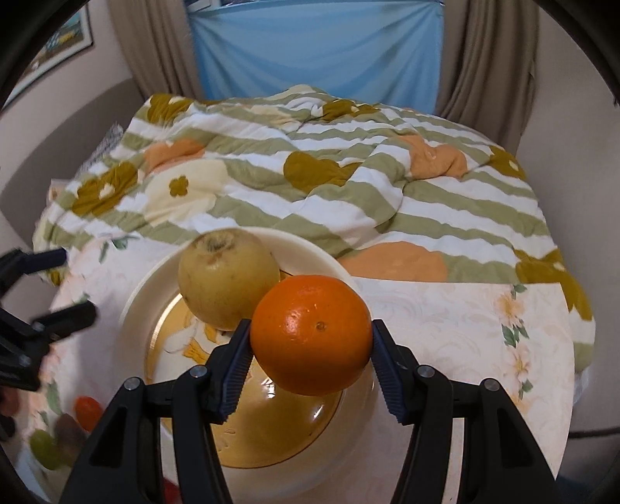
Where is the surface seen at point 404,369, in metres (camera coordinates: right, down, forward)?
(0.033, 0.037, 0.074)

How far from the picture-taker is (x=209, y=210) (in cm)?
53.2

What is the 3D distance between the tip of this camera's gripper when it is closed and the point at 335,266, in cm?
5.1

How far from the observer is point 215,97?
44.35 inches

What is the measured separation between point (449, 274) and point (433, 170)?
0.355 metres

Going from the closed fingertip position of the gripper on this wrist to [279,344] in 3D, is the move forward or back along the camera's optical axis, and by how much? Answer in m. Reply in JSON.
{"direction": "back", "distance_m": 0.039}

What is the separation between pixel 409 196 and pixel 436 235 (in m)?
0.139

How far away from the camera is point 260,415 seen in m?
0.135

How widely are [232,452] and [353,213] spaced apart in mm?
376

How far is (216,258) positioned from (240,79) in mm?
1430

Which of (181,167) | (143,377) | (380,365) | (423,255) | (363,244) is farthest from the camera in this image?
(181,167)

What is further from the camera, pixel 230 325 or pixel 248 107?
pixel 248 107

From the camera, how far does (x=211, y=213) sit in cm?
52.1

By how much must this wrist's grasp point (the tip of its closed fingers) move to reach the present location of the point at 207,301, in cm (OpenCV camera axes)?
(-6.2, -1.5, 0.3)

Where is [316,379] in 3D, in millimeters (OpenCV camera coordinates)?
(2, 46, 89)

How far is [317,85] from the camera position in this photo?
39.59 inches

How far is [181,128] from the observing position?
0.625 m

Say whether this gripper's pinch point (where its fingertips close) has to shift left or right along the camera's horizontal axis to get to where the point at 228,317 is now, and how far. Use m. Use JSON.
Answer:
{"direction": "left", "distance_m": 0.051}

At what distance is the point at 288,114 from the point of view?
0.743 meters

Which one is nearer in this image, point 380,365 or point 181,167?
point 380,365

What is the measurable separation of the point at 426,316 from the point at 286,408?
0.130 meters

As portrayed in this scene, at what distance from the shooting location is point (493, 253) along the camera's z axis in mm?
351

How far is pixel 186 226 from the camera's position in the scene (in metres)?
0.510

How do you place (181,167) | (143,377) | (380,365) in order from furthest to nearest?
(181,167) > (143,377) > (380,365)

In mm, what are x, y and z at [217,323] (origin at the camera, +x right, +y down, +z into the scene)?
(-60, 38, 142)

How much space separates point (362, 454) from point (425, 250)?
350 millimetres

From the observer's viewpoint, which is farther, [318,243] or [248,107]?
[248,107]
